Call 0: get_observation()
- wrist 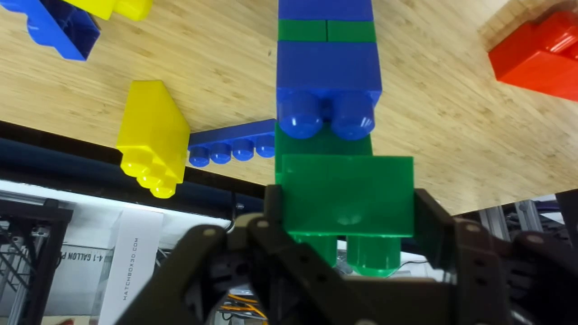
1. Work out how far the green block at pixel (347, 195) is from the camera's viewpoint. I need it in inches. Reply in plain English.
The distance between the lens and the green block at pixel (347, 195) is 6.1 inches.
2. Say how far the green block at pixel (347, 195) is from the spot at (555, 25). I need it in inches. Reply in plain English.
Taking depth into account, the green block at pixel (347, 195) and the spot at (555, 25) are 8.9 inches apart.
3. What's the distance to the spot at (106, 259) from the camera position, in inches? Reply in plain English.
The depth at the spot at (106, 259) is 27.1 inches.
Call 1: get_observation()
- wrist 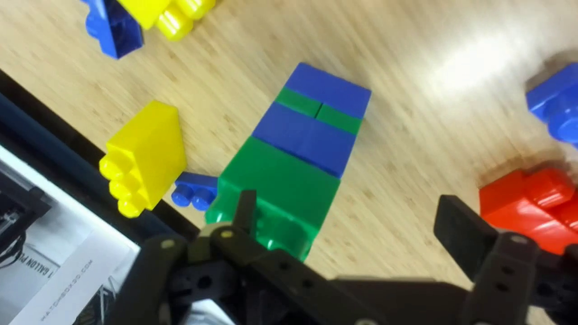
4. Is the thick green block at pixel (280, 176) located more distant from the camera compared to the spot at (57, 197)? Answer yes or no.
No.
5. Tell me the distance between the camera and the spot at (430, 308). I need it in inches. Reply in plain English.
From where the picture was taken, the spot at (430, 308) is about 3.4 inches away.
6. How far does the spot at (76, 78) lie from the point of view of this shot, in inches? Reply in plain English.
The distance between the lens and the spot at (76, 78) is 15.7 inches.
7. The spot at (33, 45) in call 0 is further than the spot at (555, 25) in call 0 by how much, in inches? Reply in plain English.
Subtracting the depth of the spot at (555, 25) in call 0 from that of the spot at (33, 45) in call 0 gives 1.8 inches.
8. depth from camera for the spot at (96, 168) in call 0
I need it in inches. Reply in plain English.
Looking through the camera, the spot at (96, 168) in call 0 is about 23.1 inches away.
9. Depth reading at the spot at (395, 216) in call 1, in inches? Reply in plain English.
The camera's distance to the spot at (395, 216) in call 1 comes out to 14.2 inches.
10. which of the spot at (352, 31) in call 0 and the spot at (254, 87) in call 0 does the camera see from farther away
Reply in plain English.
Of the two, the spot at (352, 31) in call 0 and the spot at (254, 87) in call 0, the farther is the spot at (254, 87) in call 0.
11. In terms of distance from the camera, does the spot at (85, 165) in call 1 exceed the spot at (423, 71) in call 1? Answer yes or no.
Yes.
